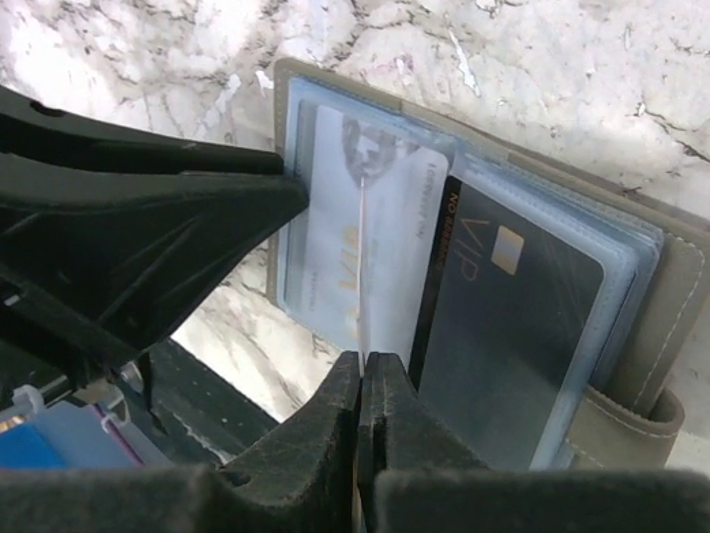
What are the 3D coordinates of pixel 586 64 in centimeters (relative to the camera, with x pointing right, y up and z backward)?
(5.5, 4.8, -13.9)

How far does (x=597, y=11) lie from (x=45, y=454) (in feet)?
2.747

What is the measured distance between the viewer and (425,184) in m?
0.171

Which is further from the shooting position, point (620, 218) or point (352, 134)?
point (352, 134)

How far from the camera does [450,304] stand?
0.176 metres

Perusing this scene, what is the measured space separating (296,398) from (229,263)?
0.105 metres

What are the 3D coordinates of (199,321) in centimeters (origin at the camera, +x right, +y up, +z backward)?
(-8.7, -3.1, -33.9)

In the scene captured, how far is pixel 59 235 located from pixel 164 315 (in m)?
0.046

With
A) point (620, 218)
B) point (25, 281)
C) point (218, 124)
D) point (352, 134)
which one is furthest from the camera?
point (218, 124)

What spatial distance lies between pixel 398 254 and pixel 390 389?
84 mm

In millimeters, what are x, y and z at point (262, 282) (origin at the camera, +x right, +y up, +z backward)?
(-42, -8, -278)

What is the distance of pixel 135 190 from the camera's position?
17.8 cm

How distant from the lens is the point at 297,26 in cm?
20.3

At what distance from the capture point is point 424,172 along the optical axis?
0.558ft

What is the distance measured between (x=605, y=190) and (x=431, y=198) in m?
0.048

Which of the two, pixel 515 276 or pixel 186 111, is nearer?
pixel 515 276

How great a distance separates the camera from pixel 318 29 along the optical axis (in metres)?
0.197

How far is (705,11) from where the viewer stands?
118 mm

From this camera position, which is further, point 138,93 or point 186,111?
point 138,93

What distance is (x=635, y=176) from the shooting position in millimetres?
139

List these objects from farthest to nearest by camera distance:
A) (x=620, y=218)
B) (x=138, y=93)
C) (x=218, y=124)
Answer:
1. (x=138, y=93)
2. (x=218, y=124)
3. (x=620, y=218)

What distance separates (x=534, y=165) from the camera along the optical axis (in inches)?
5.93

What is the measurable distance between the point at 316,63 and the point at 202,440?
276mm
